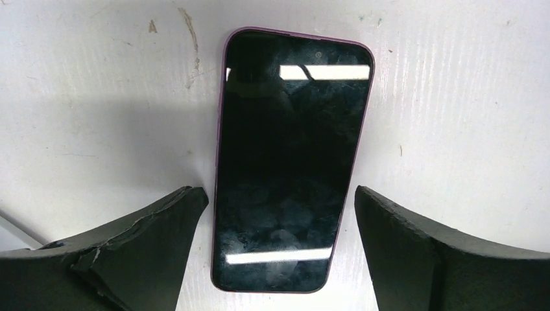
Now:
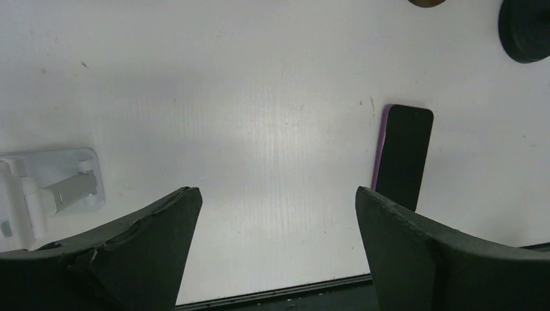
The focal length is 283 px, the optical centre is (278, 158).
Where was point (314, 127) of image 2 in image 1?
[22, 98]
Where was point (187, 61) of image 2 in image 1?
out of view
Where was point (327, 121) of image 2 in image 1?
[56, 80]
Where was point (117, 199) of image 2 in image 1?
out of view
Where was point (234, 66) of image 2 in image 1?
out of view
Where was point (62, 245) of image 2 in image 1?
on the gripper
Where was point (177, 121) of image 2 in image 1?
out of view
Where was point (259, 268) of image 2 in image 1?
out of view
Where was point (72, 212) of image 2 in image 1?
out of view
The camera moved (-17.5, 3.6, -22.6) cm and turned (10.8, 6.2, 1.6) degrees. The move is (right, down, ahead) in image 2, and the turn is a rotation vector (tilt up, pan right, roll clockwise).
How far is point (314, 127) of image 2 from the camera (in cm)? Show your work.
Match in image 1: (22, 98)
Lens distortion: small
Without the rotation = (22, 98) rotated by (-10.8, -6.2, -1.6) degrees = (-34, 157)
Disparity in x = -34 − 314 = -348 px
Pixels from centre = -34 − 278 = -312 px
Depth = (focal length × move right − pixels from centre × move ahead) ÷ disparity = (283 × (-17.5) − (-312) × (-22.6)) ÷ (-348) = (-4952.5 − 7051.2) ÷ (-348) = -12003.7 ÷ (-348) = 34.5 cm
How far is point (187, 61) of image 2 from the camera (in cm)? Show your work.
Match in image 1: out of view, so can't triangulate
Estimated depth ≈ 29.7 cm
